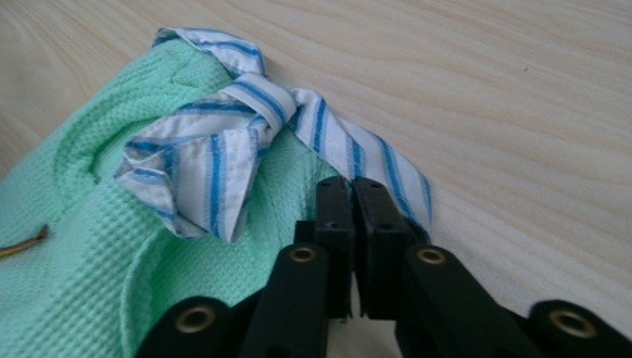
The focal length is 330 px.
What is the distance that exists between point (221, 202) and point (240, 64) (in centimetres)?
6.5

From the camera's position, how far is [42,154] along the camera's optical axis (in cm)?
12.9

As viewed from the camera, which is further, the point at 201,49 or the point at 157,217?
the point at 201,49

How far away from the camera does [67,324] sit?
0.085 m

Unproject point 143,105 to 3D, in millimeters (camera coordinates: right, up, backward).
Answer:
(-68, 29, -127)

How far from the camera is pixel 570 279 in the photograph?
0.104 metres

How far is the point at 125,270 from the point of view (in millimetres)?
92

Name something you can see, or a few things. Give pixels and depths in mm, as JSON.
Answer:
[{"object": "green cloth", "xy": [76, 246], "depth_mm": 96}, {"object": "blue-striped white collar", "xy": [225, 149], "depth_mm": 106}]

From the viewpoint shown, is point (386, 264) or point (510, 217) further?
point (510, 217)

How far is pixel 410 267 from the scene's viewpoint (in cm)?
6.4

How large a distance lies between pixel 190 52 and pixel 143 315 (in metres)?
0.103

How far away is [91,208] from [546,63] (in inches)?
7.31

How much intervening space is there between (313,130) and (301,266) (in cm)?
6.3

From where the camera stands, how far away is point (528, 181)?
0.119 meters

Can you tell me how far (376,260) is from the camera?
0.071 meters

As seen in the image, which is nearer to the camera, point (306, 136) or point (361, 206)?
point (361, 206)

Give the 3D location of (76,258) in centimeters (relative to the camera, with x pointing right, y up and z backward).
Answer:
(-6.9, -2.3, -9.3)

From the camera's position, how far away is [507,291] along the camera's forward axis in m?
0.105
